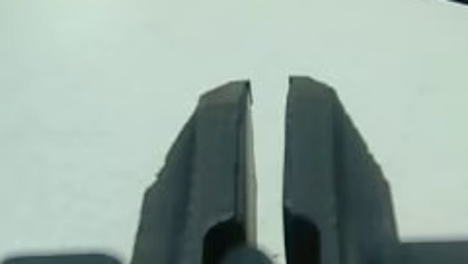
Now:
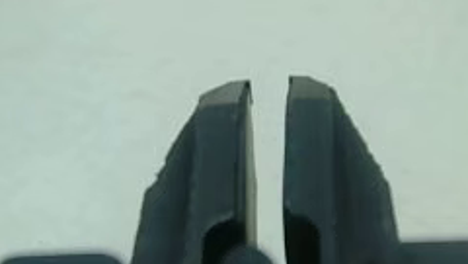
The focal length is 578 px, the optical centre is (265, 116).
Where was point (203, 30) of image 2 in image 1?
[185, 105]
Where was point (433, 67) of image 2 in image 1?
[405, 134]
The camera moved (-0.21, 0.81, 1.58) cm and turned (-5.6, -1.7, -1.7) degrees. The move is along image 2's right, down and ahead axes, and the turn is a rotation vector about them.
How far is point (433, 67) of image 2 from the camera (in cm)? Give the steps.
Match in image 1: (405, 134)
Lens distortion: small
Corrected for the turn = (405, 134) rotated by (5.6, 1.7, 1.7) degrees = (424, 82)
Disparity in y = 82 - 67 = 15 px
Pixels from centre = 82 - 116 = -34 px
Depth = (focal length × move down - pixels from centre × move ahead) / disparity = (578 × 0.81 - (-34) × 1.58) / 15 = (468.18 - (-53.72)) / 15 = 521.9 / 15 = 34.8 cm
